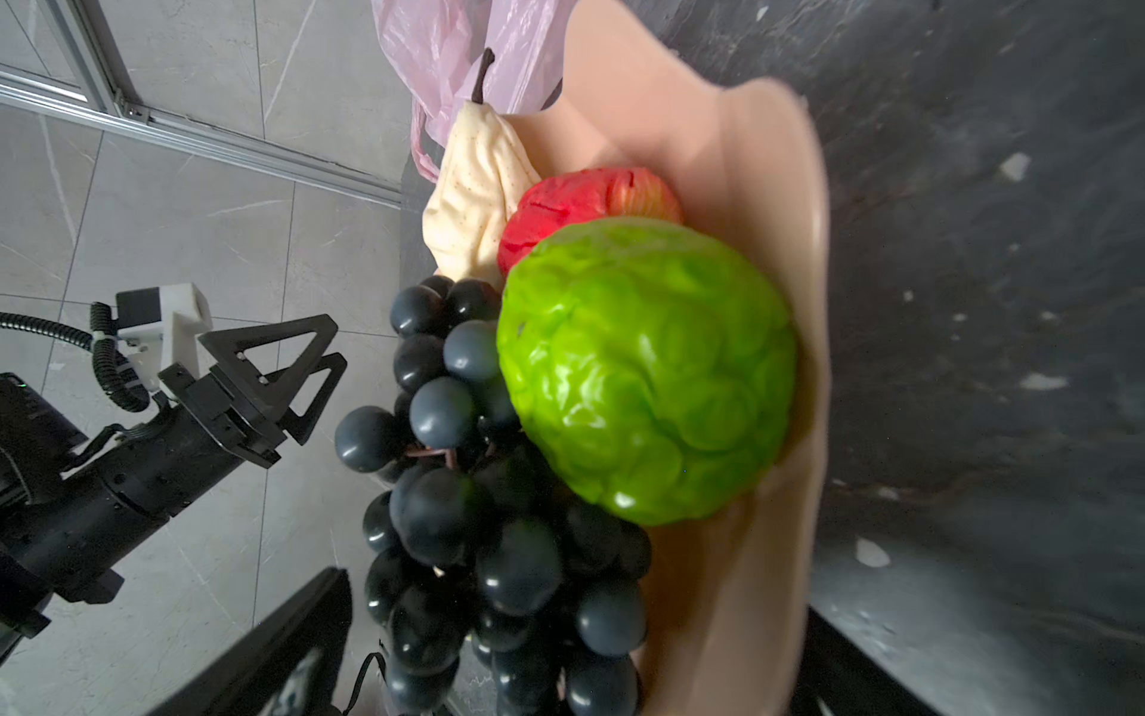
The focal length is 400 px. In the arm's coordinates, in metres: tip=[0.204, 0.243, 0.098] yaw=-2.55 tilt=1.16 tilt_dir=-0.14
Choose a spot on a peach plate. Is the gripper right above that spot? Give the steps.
Peach plate: at (745, 642)
Going straight down, the gripper lands at: (761, 539)
Error right in the picture: about 0.040 m (measured parallel to the ground, though from here the point appears left of the landing spot)
Error up in the picture: about 0.000 m
Picture right, in the arm's axes = (cos(yaw), sin(yaw)) = (cos(-2.55), sin(-2.55)) = (-0.830, -0.558)
Picture up, in the arm's axes = (-sin(yaw), cos(yaw)) = (0.558, -0.830)
Move = error right * picture right + error up * picture up = 0.040 * (-0.830, -0.558) + 0.000 * (0.558, -0.830) = (-0.033, -0.022) m
New position = tip + move = (0.204, 0.243) + (-0.033, -0.022) = (0.171, 0.221) m
Distance to move = sqrt((-0.033)^2 + (-0.022)^2) = 0.040 m
Lined up (within 0.02 m)? 0.040 >= 0.02, so no
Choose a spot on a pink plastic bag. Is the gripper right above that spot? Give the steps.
Pink plastic bag: at (435, 38)
Going straight down, the gripper lands at: (761, 539)
Error right in the picture: about -0.181 m
Error up in the picture: about 0.321 m
Picture right, in the arm's axes = (cos(yaw), sin(yaw)) = (cos(-2.55), sin(-2.55)) = (-0.830, -0.558)
Picture up, in the arm's axes = (-sin(yaw), cos(yaw)) = (0.558, -0.830)
Move = error right * picture right + error up * picture up = -0.181 * (-0.830, -0.558) + 0.321 * (0.558, -0.830) = (0.329, -0.165) m
New position = tip + move = (0.204, 0.243) + (0.329, -0.165) = (0.533, 0.078) m
Distance to move = sqrt(0.329^2 + (-0.165)^2) = 0.368 m
Lined up (within 0.02 m)? 0.368 >= 0.02, so no
